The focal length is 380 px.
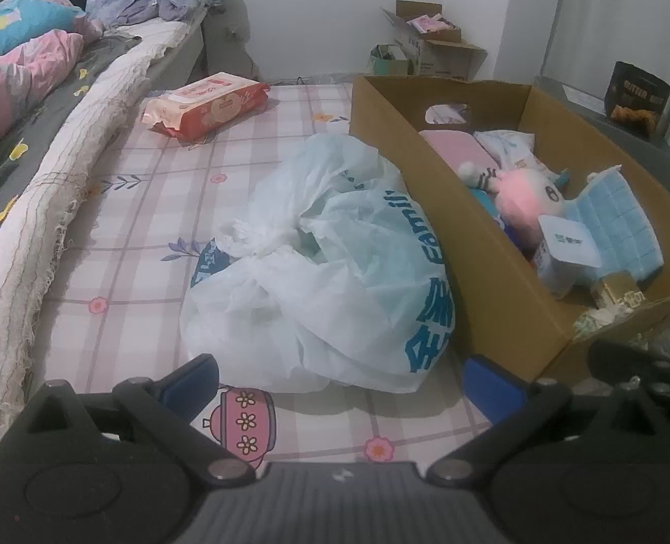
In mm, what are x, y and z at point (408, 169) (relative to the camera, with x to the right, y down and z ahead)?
(66, -92, 330)

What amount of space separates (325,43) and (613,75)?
144.4cm

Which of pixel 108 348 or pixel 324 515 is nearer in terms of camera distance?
pixel 324 515

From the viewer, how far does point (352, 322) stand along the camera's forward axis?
0.207m

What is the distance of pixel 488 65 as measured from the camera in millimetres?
1481

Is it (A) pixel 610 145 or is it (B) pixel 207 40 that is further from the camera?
(B) pixel 207 40

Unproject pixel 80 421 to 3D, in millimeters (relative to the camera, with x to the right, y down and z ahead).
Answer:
(-59, 34, 68)

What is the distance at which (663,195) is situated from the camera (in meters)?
0.282

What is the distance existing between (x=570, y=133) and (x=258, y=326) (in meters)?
0.444

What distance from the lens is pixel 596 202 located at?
0.361 meters

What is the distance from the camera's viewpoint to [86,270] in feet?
1.099

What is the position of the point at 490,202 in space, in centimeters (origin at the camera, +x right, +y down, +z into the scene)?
(15.6, -7.0, 35.6)

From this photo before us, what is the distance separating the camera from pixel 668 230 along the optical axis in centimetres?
28.0

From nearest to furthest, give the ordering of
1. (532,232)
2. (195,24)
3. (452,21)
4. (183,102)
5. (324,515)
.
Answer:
1. (324,515)
2. (532,232)
3. (183,102)
4. (195,24)
5. (452,21)

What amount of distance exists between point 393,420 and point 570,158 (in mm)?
395

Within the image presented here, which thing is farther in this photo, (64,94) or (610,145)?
(64,94)

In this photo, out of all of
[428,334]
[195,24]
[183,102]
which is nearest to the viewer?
[428,334]

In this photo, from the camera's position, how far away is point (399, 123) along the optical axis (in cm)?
33.0

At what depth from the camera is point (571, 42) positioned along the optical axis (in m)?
1.212

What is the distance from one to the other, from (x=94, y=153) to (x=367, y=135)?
357 mm

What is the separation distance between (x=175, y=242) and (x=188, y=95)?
29.3 centimetres

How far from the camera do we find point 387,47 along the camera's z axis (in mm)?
1702

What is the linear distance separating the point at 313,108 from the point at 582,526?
65.2 cm
